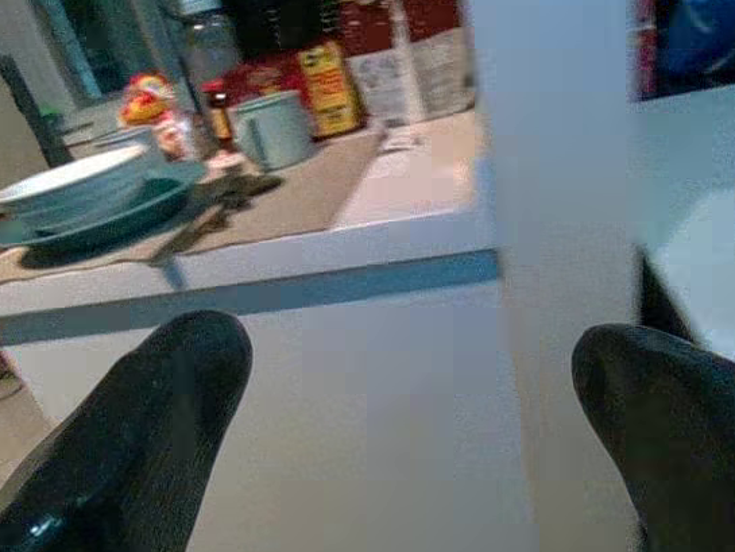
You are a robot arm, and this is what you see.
the point at [615, 159] depth from viewpoint (millimeters): 359
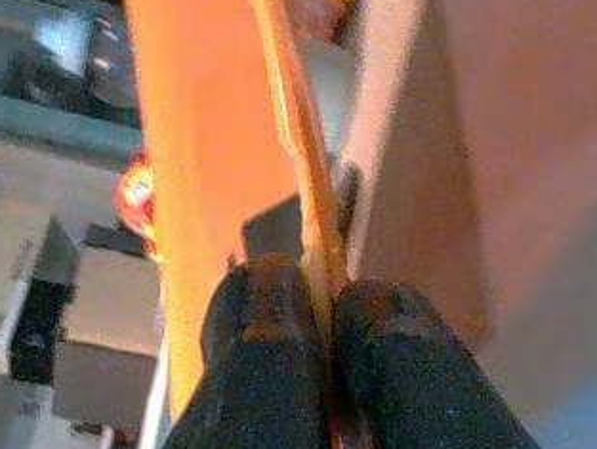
the point at [430, 42] depth from viewpoint (millimeters): 323
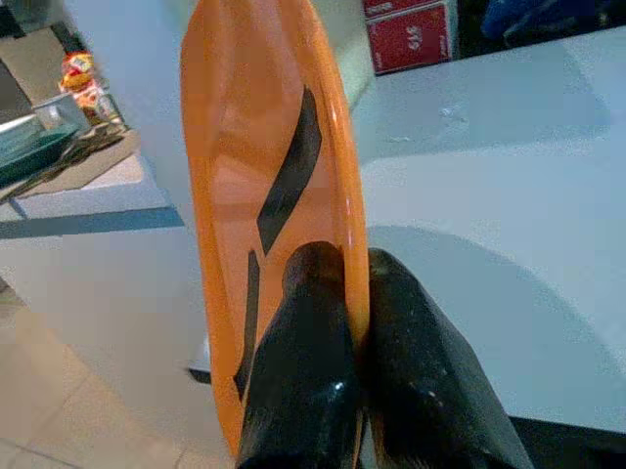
the point at [315, 185] depth from viewpoint (millimeters): 114
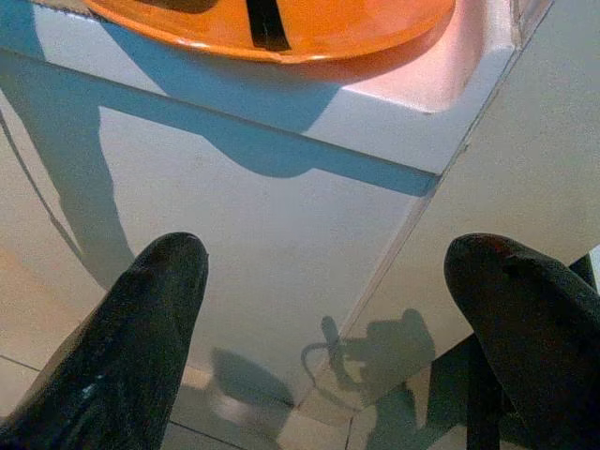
the point at [578, 197] depth from viewpoint (millimeters): 183
